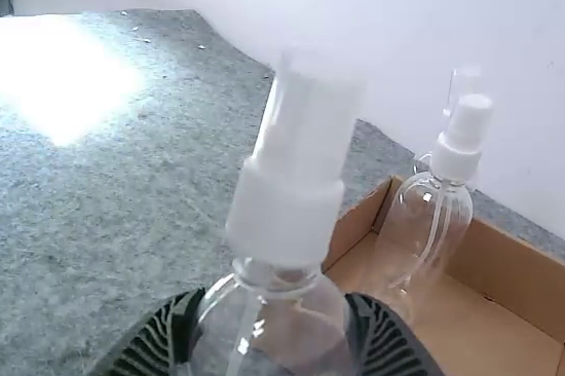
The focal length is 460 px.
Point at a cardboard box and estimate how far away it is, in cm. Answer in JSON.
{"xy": [514, 326], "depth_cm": 31.8}
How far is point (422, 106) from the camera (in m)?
0.488
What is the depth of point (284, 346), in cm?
9.7
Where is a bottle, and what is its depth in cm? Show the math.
Position in the image: (429, 215)
Opposite edges: (403, 184), (470, 222)
Apparent span = √((470 - 403)² + (222 - 184)²) = 77 px
Actual span ≈ 4.1 cm
Distance = focal length × actual span / apparent span = 460 × 4.1 / 77 = 24.5 cm
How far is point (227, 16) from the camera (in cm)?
64.6
